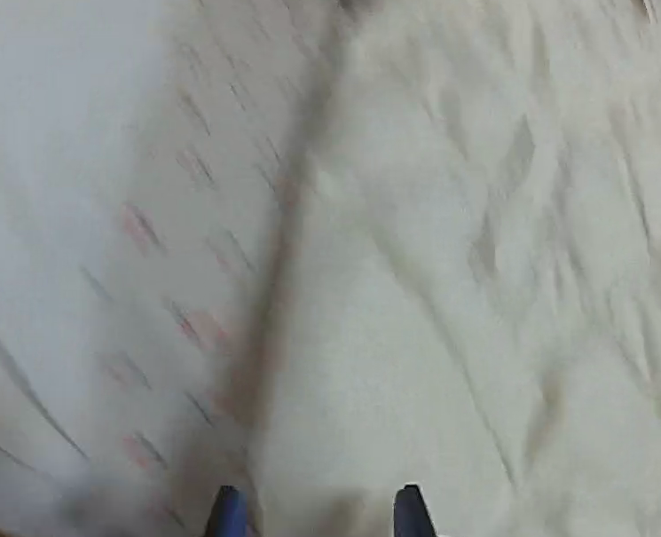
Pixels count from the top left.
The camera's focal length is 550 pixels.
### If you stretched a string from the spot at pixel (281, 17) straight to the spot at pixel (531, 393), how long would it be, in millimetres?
Somewhere around 250 mm.

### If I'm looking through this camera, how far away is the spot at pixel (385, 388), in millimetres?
It's roughly 202 mm from the lens.

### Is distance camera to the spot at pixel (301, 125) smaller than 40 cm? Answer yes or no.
yes

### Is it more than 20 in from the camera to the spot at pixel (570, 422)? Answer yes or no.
no

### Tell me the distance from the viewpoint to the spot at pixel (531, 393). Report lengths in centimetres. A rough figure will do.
Somewhere near 22 cm.

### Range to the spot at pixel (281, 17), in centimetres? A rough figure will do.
Depth: 31 cm.

